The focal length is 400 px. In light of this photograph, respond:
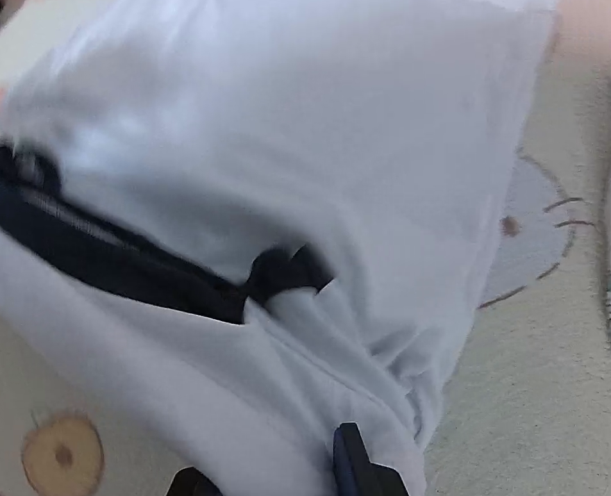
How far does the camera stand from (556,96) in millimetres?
192

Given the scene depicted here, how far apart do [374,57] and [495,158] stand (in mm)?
85

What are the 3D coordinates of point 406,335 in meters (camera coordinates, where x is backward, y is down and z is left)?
(-0.142, 0.032, -0.038)

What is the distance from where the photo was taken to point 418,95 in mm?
193

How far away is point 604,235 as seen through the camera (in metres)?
0.162

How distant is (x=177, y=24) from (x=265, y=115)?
106mm

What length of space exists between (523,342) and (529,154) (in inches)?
3.90

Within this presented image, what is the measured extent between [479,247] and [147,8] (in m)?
0.263

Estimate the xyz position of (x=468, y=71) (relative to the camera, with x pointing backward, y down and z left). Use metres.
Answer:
(-0.197, -0.105, -0.092)

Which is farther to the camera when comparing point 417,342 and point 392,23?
point 392,23

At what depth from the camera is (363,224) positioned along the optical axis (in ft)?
0.536

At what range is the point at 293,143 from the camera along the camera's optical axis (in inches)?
7.28

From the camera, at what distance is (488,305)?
0.503 ft

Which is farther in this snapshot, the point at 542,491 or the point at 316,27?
the point at 316,27

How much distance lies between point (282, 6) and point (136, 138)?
4.91 inches

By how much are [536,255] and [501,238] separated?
20 mm

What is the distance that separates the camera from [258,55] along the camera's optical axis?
0.680ft

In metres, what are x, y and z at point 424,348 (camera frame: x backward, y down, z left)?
(-0.142, 0.037, -0.046)

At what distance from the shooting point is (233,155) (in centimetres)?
18.2

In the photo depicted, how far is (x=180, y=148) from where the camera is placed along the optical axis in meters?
0.185
